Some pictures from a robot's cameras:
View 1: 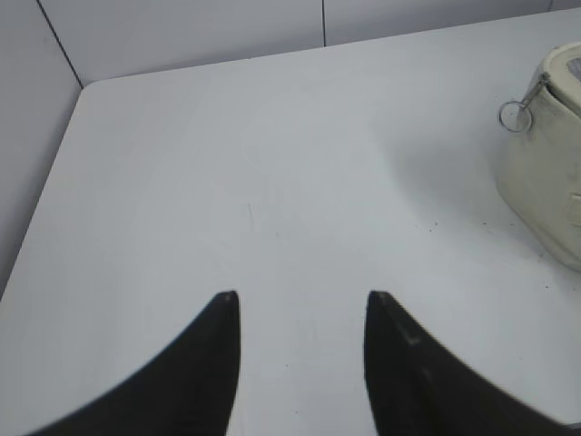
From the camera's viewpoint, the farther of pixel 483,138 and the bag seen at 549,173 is pixel 483,138.
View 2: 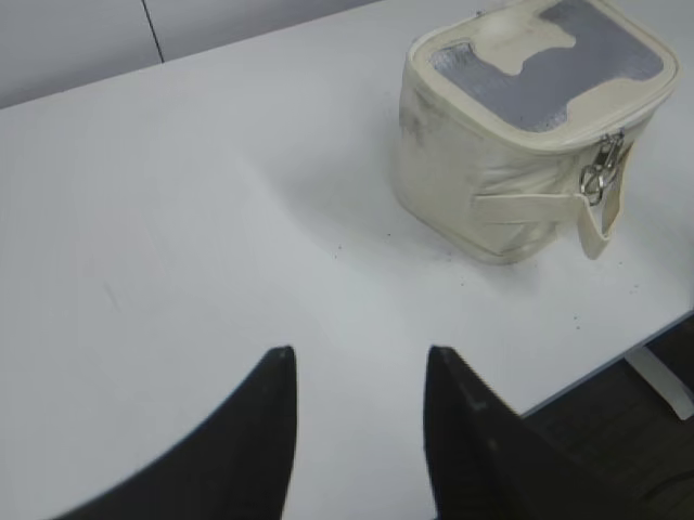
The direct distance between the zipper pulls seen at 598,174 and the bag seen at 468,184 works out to 0.089 m.
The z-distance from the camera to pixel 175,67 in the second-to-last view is 0.731 m.
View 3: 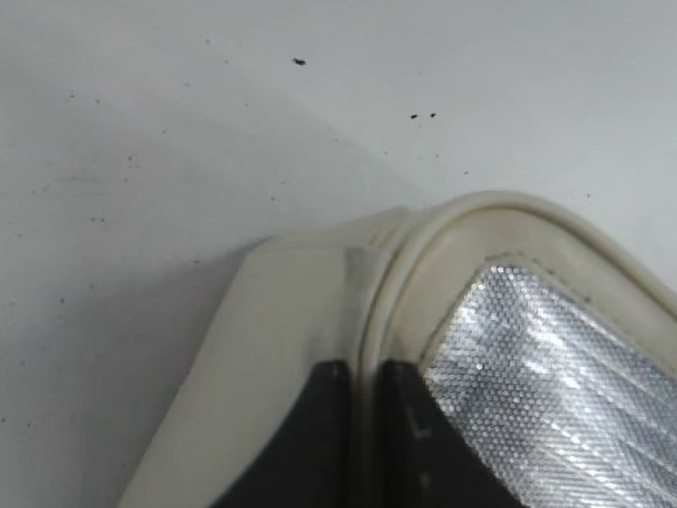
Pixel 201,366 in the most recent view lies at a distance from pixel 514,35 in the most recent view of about 0.194 m.
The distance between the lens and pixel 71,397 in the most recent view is 0.228 m.
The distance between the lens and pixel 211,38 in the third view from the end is 0.706 m.
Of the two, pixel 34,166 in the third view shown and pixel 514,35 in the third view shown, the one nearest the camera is pixel 34,166 in the third view shown.
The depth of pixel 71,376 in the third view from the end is 0.372 m.
